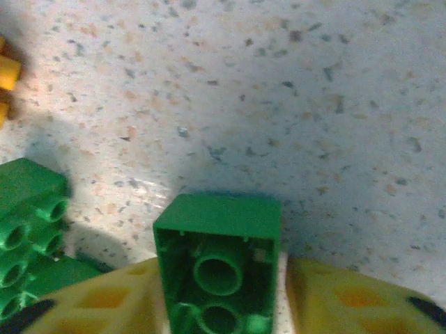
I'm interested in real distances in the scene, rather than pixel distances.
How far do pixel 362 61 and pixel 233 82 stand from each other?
3.3cm

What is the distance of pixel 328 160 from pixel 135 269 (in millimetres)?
64

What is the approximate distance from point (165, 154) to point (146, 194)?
0.055 feet

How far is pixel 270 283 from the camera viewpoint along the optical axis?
7.7 centimetres

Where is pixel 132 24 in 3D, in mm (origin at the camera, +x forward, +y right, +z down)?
(76, -26, -41)

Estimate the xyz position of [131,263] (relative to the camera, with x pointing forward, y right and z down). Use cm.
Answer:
(10.6, -3.6, 3.7)

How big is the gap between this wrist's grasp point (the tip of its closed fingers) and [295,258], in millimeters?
23

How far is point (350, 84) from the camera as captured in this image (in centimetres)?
6.9

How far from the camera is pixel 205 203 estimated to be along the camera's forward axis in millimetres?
82

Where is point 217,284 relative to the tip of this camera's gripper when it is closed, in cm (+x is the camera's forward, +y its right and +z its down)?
(-1.5, -0.3, -0.2)

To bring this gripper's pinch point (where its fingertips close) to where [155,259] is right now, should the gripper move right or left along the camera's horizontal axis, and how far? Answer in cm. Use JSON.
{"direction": "left", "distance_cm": 2.3}

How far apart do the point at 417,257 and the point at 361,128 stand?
1.72 inches

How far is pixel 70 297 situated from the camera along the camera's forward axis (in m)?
0.07

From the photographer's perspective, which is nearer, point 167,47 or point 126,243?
point 167,47

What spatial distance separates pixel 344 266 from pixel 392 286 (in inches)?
0.76

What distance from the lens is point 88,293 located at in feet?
0.23

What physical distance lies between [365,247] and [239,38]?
0.07 metres

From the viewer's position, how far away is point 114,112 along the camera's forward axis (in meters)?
0.09

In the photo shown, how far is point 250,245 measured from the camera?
80 mm

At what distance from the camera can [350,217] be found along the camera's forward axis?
8.1cm

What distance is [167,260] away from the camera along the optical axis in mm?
78

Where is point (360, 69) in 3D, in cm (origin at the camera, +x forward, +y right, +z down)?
(6.8, 3.4, -2.5)

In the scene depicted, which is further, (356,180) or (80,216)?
(80,216)
